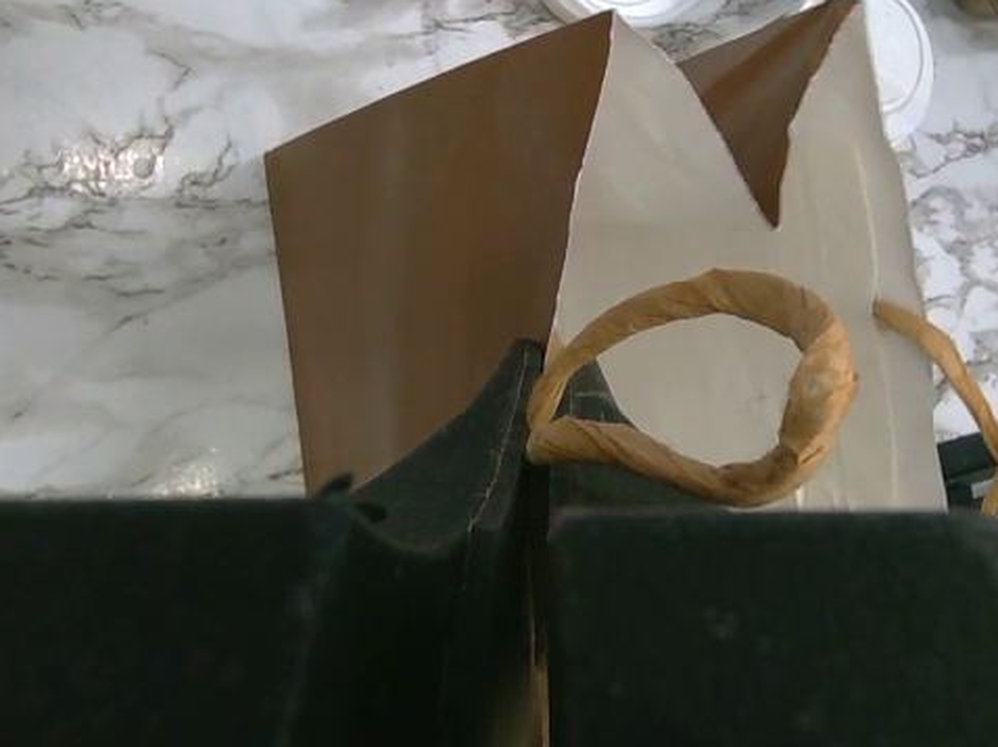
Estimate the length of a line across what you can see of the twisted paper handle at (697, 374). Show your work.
Real span ~ 2.4 cm
Endpoints: (673, 484), (721, 270)
Apparent span = sqrt((721 - 673)**2 + (484 - 270)**2) = 219 px
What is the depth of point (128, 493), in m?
0.344
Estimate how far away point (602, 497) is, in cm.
7.9
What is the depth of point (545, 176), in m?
0.159
